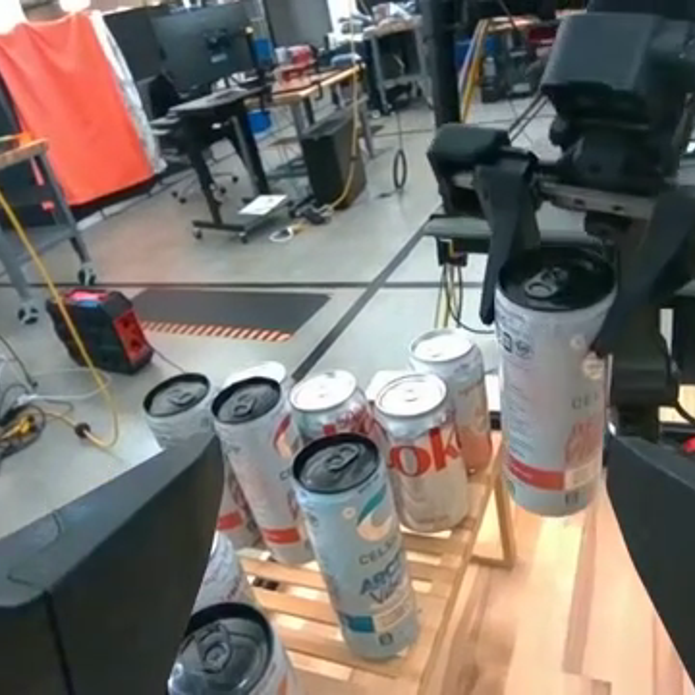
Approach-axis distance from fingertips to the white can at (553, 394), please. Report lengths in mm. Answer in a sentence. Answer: Along where the gripper points, the separation between its tips and the white can at (553, 394) is 188 mm.
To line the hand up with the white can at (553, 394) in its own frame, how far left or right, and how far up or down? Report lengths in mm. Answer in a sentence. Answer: The alignment correction needed for the white can at (553, 394) in the gripper's frame is 84 mm right and 70 mm down.
